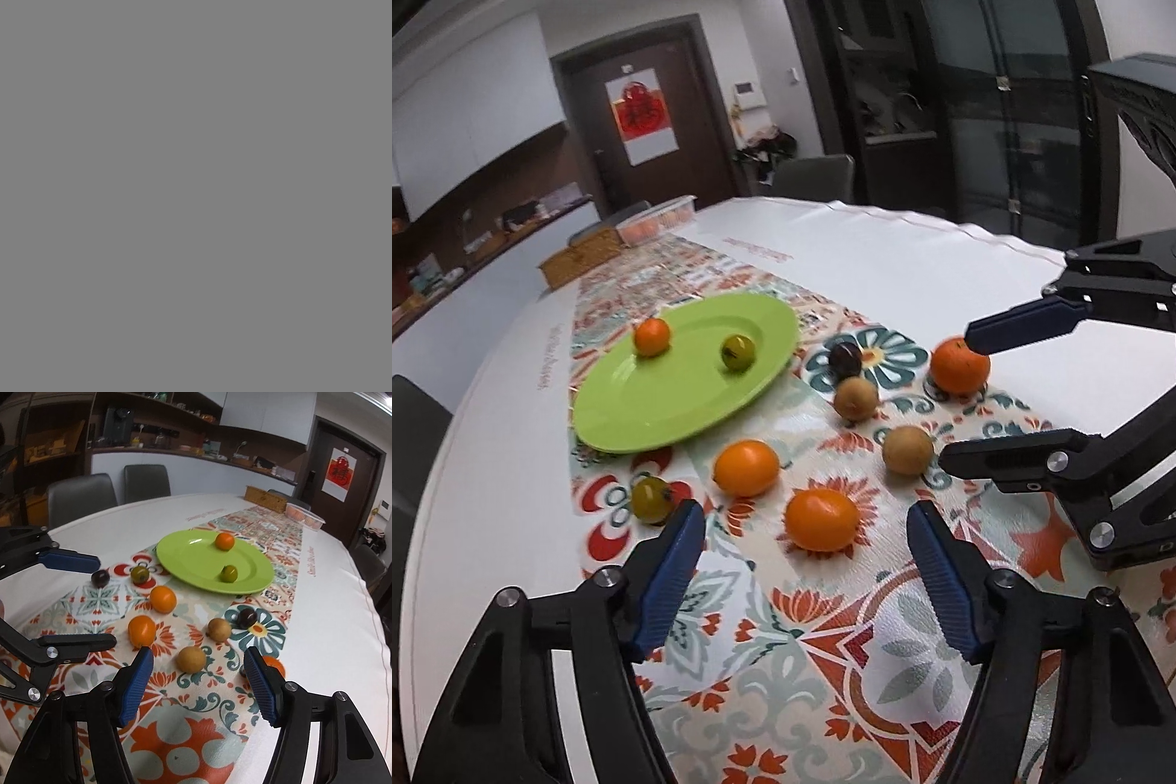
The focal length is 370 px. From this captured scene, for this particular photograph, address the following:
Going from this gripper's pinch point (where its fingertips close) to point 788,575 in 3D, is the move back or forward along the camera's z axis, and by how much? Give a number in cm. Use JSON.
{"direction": "forward", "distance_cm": 3.8}

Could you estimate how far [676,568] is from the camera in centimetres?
9.0

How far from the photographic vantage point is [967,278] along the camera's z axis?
0.354 metres

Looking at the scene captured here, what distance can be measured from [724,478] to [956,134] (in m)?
1.605

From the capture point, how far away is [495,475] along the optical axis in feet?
0.992

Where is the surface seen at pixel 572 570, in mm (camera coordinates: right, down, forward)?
(-141, 114, 194)

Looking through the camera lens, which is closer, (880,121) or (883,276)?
(883,276)

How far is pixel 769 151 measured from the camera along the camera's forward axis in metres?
1.923

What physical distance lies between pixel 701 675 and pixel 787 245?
579 millimetres

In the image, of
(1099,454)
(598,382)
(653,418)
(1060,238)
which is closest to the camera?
(1099,454)

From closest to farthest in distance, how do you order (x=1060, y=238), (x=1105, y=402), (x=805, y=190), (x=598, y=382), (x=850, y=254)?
(x=1105, y=402)
(x=598, y=382)
(x=850, y=254)
(x=805, y=190)
(x=1060, y=238)

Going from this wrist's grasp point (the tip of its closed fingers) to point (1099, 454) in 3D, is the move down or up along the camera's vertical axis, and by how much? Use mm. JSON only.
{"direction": "up", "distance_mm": 25}

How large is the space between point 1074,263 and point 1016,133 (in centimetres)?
137.2

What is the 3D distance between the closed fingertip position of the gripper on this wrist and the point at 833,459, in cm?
9.1

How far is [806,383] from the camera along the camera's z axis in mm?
278

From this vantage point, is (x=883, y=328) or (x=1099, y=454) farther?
(x=883, y=328)

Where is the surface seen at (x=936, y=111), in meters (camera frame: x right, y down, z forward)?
(0.601, -1.175, 1.110)

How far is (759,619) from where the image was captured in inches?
5.98

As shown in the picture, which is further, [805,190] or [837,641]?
[805,190]

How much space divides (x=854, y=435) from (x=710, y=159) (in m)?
2.636

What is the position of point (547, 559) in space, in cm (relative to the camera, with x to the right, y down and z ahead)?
(-17.1, 11.6, 20.6)

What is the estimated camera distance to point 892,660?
12.1 cm

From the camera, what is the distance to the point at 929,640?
12.3cm

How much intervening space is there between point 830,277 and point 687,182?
2339 millimetres

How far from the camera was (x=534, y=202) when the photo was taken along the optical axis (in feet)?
5.291

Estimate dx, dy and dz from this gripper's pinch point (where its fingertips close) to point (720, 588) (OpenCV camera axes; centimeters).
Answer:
(-4.1, 5.9, 4.0)

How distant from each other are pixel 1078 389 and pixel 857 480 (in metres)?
0.173
